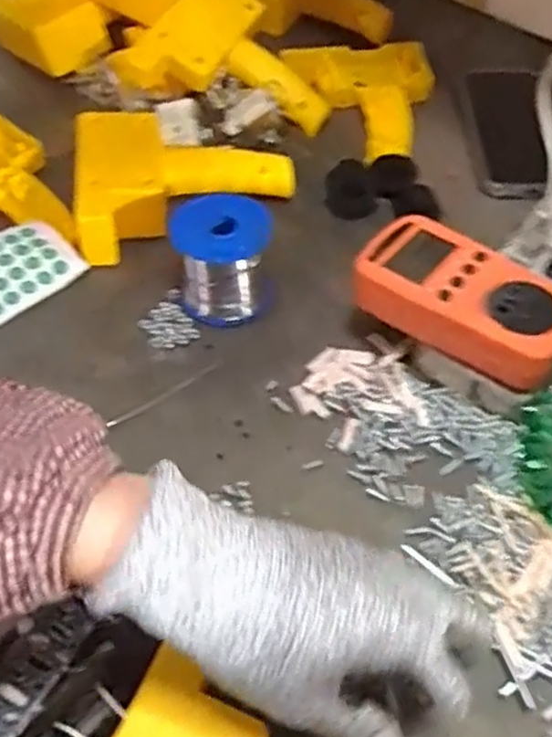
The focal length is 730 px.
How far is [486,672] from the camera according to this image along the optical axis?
13.63 inches

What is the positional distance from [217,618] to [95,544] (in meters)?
0.049

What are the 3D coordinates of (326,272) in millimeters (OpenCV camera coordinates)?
(36, -66, 511)

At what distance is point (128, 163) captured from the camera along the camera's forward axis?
1.731 feet

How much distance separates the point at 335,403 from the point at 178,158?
22.8 cm

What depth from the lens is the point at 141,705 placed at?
31.5 cm

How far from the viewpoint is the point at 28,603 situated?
25.9 cm

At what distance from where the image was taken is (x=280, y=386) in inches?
17.89

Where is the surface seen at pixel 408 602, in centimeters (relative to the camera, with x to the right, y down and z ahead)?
(4.9, 8.6, 26.3)

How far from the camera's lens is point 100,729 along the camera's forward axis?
13.23 inches

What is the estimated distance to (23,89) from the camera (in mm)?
732

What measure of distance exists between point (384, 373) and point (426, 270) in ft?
0.224

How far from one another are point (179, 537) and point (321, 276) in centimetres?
29.2

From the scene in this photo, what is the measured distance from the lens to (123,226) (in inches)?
20.69

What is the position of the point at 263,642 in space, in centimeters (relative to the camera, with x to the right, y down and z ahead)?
(-0.4, 9.5, 24.9)

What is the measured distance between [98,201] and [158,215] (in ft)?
0.145

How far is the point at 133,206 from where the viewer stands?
0.516 meters

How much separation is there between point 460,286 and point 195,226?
0.171 meters
